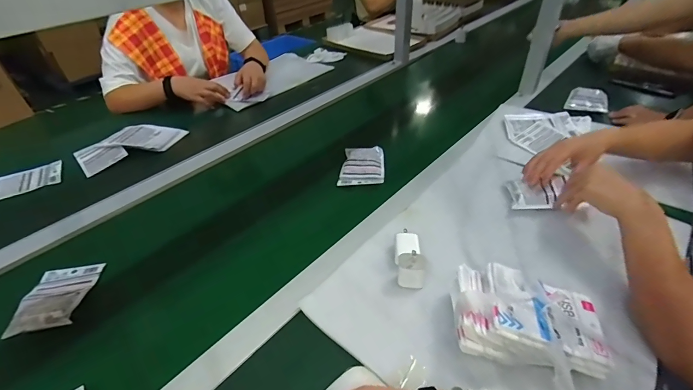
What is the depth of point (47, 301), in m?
0.55
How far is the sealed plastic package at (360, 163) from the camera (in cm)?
79.3
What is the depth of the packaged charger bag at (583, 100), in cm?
95.2
